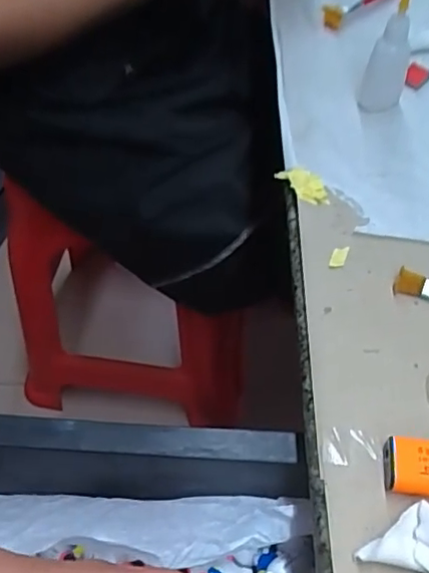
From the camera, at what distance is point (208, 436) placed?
0.307 metres

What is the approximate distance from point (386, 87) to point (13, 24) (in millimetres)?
326

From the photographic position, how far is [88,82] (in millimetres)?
582

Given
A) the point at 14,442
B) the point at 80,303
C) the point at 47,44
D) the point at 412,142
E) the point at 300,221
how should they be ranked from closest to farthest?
the point at 14,442, the point at 300,221, the point at 412,142, the point at 47,44, the point at 80,303

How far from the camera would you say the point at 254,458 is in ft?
0.997

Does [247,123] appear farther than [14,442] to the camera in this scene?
Yes

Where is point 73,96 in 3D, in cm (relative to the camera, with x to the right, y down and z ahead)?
(-13.7, -18.5, 58.3)

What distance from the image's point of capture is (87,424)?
309 millimetres

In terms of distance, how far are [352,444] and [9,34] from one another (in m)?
0.459

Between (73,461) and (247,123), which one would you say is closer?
(73,461)

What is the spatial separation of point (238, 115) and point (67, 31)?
18.0 cm

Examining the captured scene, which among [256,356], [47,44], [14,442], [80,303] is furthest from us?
[80,303]

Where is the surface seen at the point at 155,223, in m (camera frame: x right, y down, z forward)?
(-0.059, -0.064, 0.599)

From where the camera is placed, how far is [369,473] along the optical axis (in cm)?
26.6

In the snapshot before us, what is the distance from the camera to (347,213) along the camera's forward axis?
36.1 centimetres

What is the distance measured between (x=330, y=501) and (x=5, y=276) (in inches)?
37.68

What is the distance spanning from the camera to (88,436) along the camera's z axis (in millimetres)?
305

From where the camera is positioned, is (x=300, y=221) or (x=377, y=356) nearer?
(x=377, y=356)

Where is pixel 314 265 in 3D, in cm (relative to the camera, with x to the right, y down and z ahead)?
(5.7, -1.2, 33.9)

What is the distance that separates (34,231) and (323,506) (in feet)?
2.263

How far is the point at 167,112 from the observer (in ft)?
1.959

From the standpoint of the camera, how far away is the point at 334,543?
0.250 meters

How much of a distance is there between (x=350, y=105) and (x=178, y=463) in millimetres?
288
